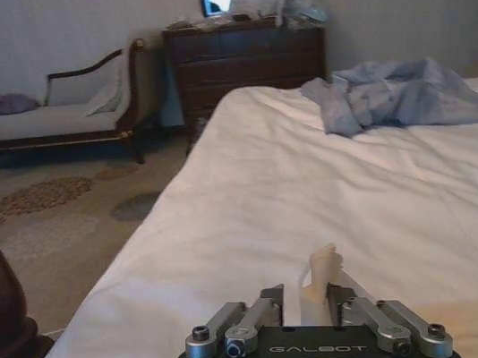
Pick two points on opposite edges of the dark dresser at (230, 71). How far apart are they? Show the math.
Physical size ≈ 114.4 cm
Edges: (176, 86), (323, 47)
Size in the image = sqrt((323 - 176)^2 + (86 - 47)^2) = 152 px
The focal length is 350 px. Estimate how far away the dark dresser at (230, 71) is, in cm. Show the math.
Distance from the camera = focal length * physical size / size in the image = 350 * 114.4 / 152 = 263.4 cm
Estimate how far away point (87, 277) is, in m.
1.46
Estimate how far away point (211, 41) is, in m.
2.55
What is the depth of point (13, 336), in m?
0.44
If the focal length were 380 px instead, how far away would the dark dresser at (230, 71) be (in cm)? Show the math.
Distance from the camera = focal length * physical size / size in the image = 380 * 114.4 / 152 = 286.0 cm
